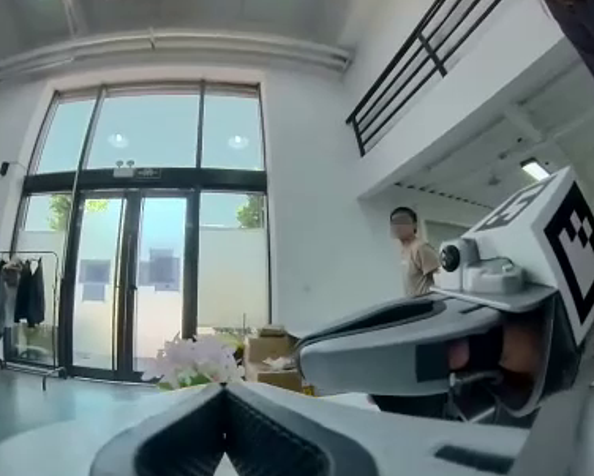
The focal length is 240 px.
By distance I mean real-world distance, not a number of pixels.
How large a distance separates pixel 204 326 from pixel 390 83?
3.910 metres

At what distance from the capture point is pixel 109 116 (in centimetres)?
279.9

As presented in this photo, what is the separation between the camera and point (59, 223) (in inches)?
83.72

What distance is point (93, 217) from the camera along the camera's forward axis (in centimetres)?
235.1

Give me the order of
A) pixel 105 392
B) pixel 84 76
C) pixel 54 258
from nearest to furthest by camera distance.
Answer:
pixel 105 392
pixel 54 258
pixel 84 76

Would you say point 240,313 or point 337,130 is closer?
point 240,313

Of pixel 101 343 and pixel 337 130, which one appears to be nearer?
pixel 101 343

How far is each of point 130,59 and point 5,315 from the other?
13.464 feet

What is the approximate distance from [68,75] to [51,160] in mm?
1533

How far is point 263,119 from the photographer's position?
137.88 inches

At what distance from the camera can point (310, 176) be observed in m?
3.241

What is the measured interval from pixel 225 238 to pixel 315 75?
10.778 ft

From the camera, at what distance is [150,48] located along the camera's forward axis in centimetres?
277.5

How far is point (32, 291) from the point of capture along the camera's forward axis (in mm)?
1450

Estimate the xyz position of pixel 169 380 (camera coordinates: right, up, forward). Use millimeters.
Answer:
(-211, -253, 332)

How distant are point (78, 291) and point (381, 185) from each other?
13.343 feet

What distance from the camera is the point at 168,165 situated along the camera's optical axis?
2909 millimetres

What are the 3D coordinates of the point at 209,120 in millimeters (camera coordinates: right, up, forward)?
(-1235, 1832, 3338)

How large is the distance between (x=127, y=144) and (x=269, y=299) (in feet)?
9.793

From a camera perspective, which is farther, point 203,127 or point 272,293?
point 203,127

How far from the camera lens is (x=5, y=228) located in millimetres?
1587

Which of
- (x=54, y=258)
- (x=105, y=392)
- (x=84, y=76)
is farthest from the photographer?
(x=84, y=76)

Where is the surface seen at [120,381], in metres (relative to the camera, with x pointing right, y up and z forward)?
(-1.947, -1.690, 1.940)
